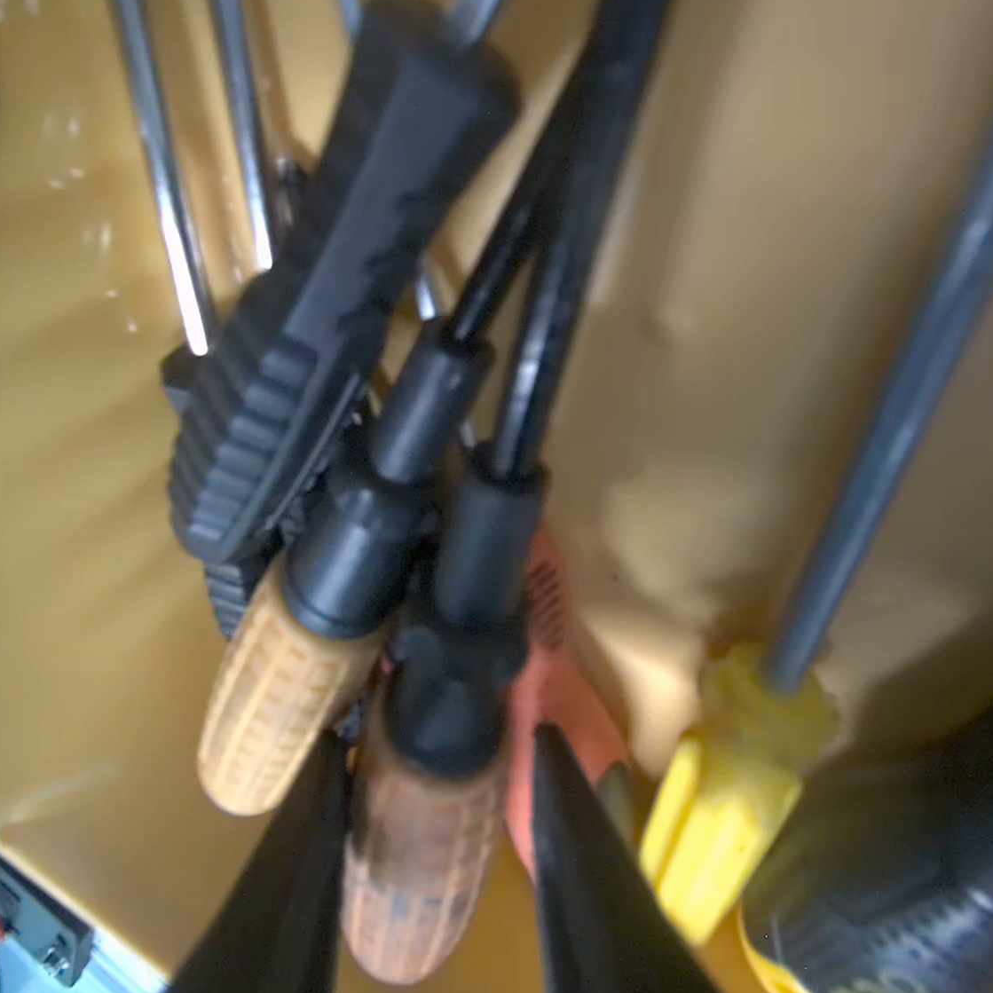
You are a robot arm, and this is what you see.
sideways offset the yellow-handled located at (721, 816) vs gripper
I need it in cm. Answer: 4.7 to the right
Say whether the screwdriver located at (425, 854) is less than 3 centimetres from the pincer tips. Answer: Yes.
